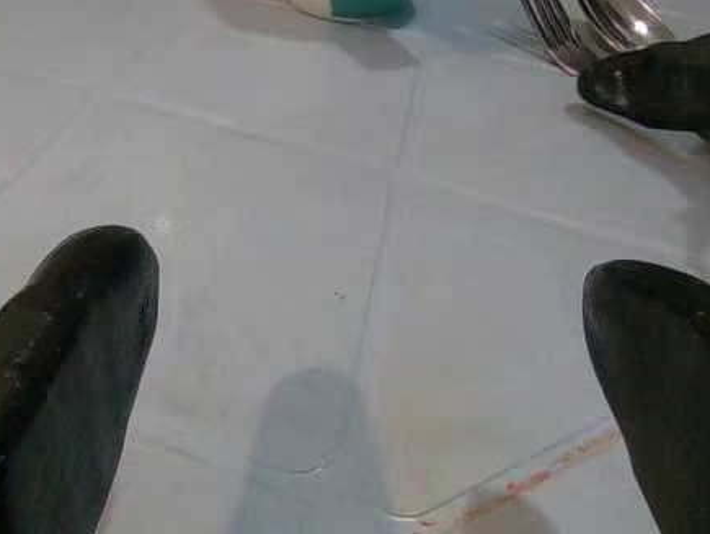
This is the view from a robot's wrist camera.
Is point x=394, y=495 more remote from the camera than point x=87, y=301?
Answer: yes
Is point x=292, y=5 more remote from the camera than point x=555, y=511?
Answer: yes
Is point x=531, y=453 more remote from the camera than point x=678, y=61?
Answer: no
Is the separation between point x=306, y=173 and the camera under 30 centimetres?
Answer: yes
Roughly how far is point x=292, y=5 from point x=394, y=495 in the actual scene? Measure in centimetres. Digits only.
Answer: 23.8
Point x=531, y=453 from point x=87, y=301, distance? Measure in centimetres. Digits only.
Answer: 9.8
